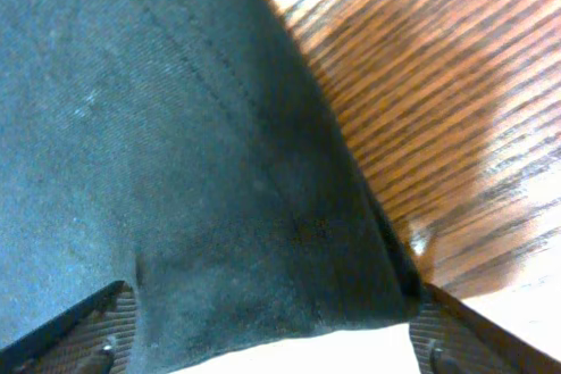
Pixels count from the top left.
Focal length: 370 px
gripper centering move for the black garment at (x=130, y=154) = Left 37 mm, up 34 mm
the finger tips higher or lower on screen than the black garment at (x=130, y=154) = Lower
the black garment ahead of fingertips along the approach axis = 18 mm
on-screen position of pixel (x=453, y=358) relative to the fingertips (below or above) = Below
